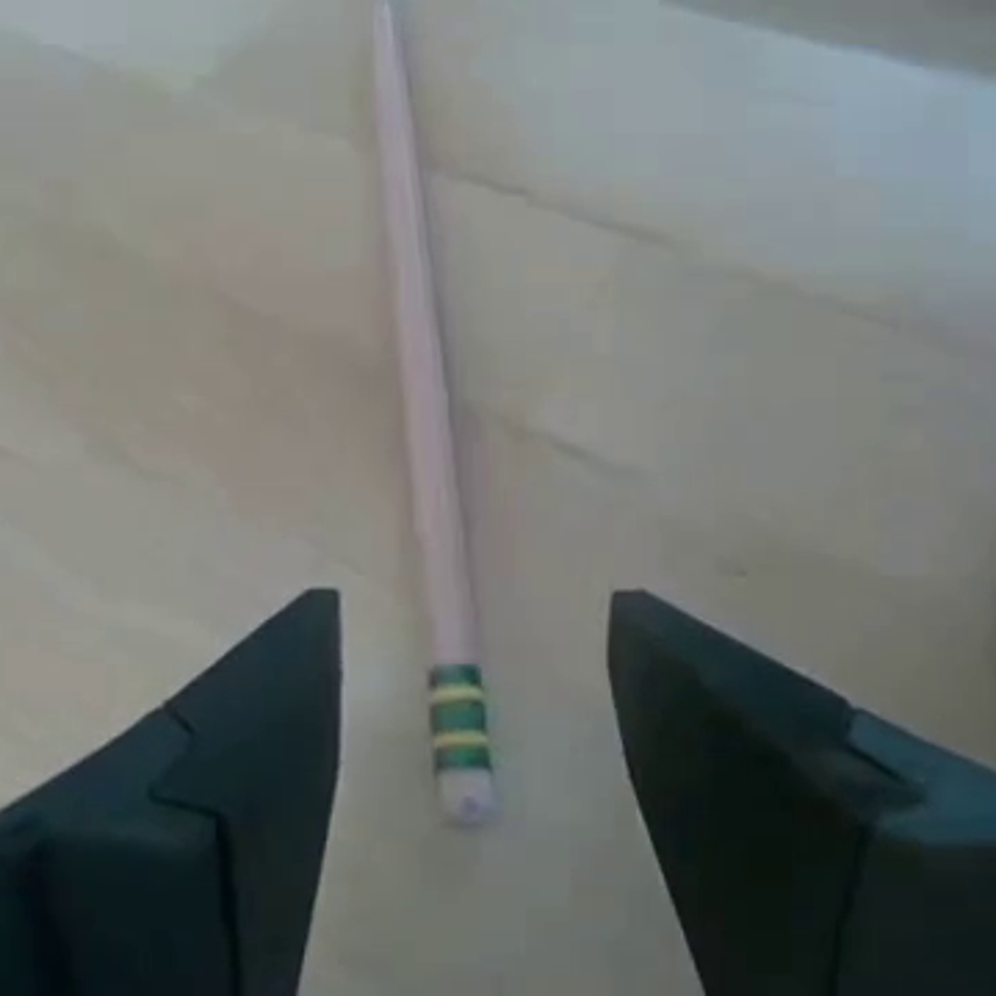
Query: How far from the tips of my gripper is the thin natural-wood pencil at column 416, row 416? Answer in a sentence.
Result: The thin natural-wood pencil at column 416, row 416 is 58mm away.
